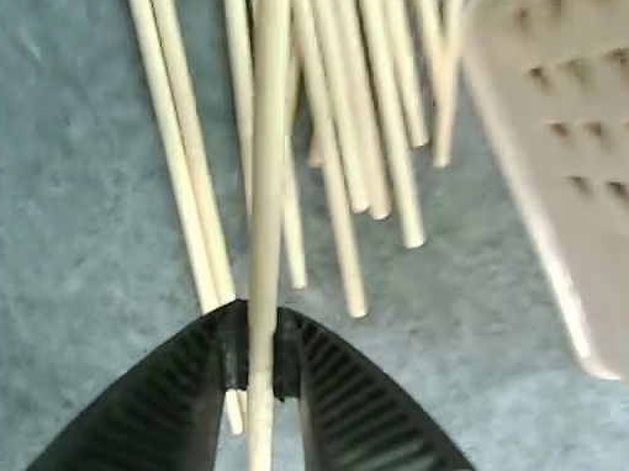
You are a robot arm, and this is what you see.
[request] what depth is the surface at (x=345, y=91) at
[cm] Digits only.
[reply] 16.3
[request] closer to camera: the surface at (x=80, y=465) or the surface at (x=221, y=86)?
[reply] surface at (x=80, y=465)
[request] Where along the depth axis is the surface at (x=86, y=282), counting from the camera? [cm] Digits only.
[reply] 16.5
[request] Not the pixel distance, the real one: how far is the surface at (x=519, y=15) from the surface at (x=221, y=86)? [cm] Digits only.
[reply] 8.4
